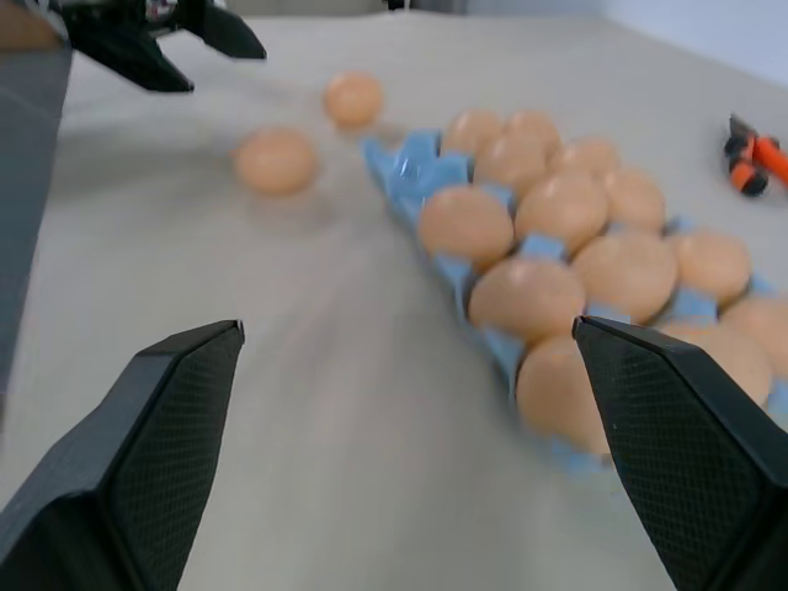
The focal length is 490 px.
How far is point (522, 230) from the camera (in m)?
0.24
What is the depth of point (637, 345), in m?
0.08
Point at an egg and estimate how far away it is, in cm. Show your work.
Location: (628, 270)
Edge pixels: (583, 250), (671, 291)
Apparent span = √((671 − 583)² + (291 − 250)²) = 97 px
Real span ≈ 3.9 cm
Depth = focal length × real span / apparent span = 490 × 3.9 / 97 = 19.7 cm
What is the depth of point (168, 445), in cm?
6.7
